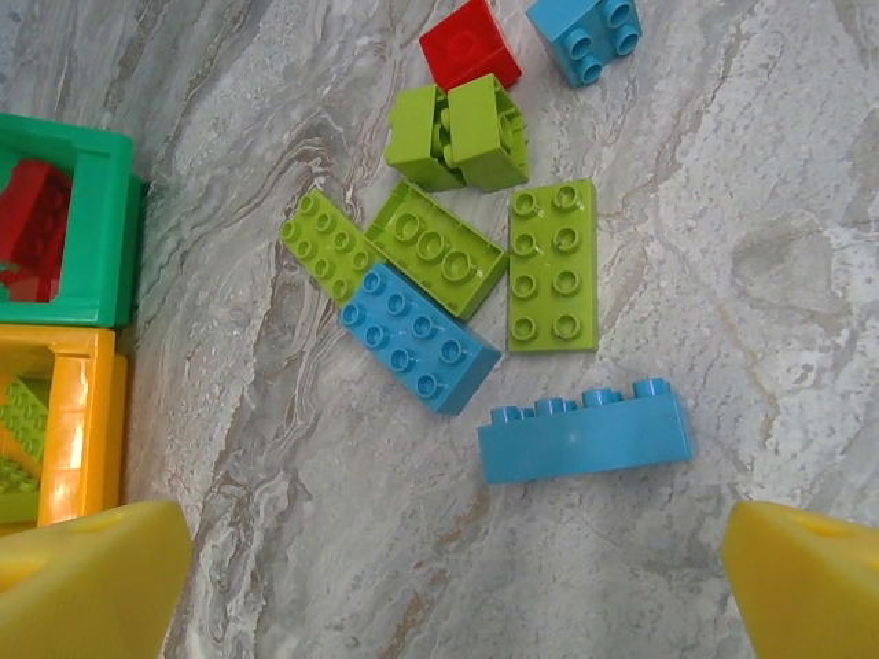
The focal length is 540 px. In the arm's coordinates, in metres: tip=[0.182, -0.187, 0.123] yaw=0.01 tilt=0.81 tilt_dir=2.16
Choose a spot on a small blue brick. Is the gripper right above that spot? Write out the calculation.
Small blue brick: at (584, 33)
Spot straight below the gripper: (615, 488)
Gap right in the image ≈ 0.008 m (measured in the arm's xy plane; from this camera angle, the point appears left of the landing spot)
Gap up in the image ≈ 0.158 m
Image right, in the arm's axes = (cos(yaw), sin(yaw)) = (cos(0.01), sin(0.01)) = (1.000, 0.010)
Image up, in the arm's axes = (-sin(yaw), cos(yaw)) = (-0.010, 1.000)
Move = gap right * image right + gap up * image up = 0.008 * (1.000, 0.010) + 0.158 * (-0.010, 1.000) = (0.006, 0.158) m
Goal = tip + move = (0.182, -0.187) + (0.006, 0.158) = (0.188, -0.029) m
Length of the move = sqrt(0.006^2 + 0.158^2) = 0.158 m
Lined up (within 0.02 m)? 0.158 >= 0.02, so no
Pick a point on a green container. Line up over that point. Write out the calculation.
Green container: at (96, 287)
Spot straight below the gripper: (615, 488)
Gap right in the image ≈ -0.264 m
Gap up in the image ≈ 0.101 m
Image right, in the arm's axes = (cos(yaw), sin(yaw)) = (cos(0.01), sin(0.01)) = (1.000, 0.010)
Image up, in the arm's axes = (-sin(yaw), cos(yaw)) = (-0.010, 1.000)
Move = gap right * image right + gap up * image up = -0.264 * (1.000, 0.010) + 0.101 * (-0.010, 1.000) = (-0.265, 0.098) m
Goal = tip + move = (0.182, -0.187) + (-0.265, 0.098) = (-0.083, -0.089) m
Length of the move = sqrt((-0.265)^2 + 0.098^2) = 0.283 m
Lined up before the move (within 0.02 m)? 0.283 >= 0.02, so no
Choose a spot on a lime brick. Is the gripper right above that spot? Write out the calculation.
Lime brick: at (554, 257)
Spot straight below the gripper: (615, 488)
Gap right in the image ≈ -0.014 m
Gap up in the image ≈ 0.083 m
Image right, in the arm's axes = (cos(yaw), sin(yaw)) = (cos(0.01), sin(0.01)) = (1.000, 0.010)
Image up, in the arm's axes = (-sin(yaw), cos(yaw)) = (-0.010, 1.000)
Move = gap right * image right + gap up * image up = -0.014 * (1.000, 0.010) + 0.083 * (-0.010, 1.000) = (-0.015, 0.083) m
Goal = tip + move = (0.182, -0.187) + (-0.015, 0.083) = (0.167, -0.104) m
Length of the move = sqrt((-0.015)^2 + 0.083^2) = 0.084 m
Lined up (within 0.02 m)? 0.084 >= 0.02, so no
